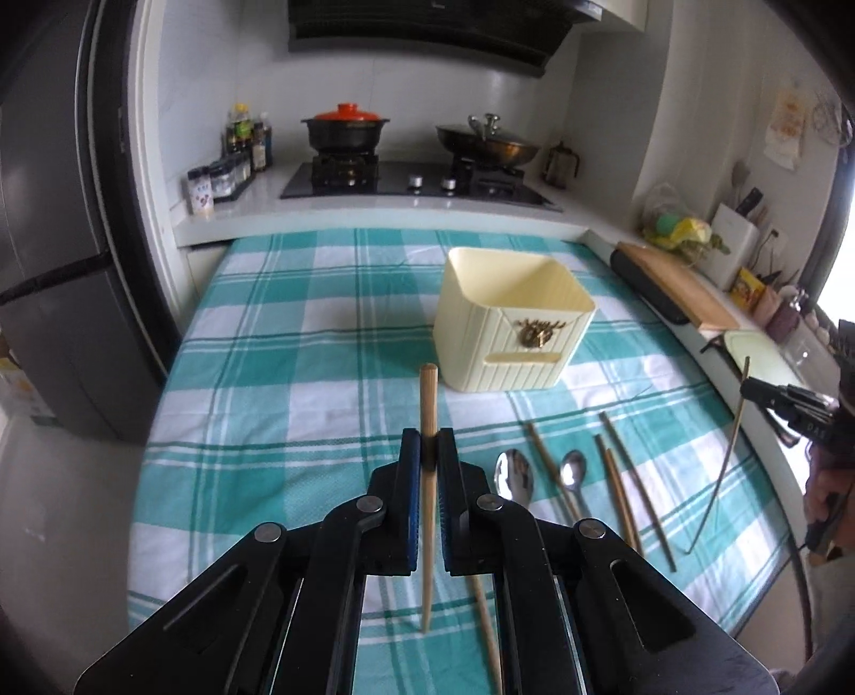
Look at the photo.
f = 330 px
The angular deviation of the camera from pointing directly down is 47 deg.
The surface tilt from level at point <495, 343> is 88 deg.
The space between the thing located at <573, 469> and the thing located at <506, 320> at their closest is 10 cm.
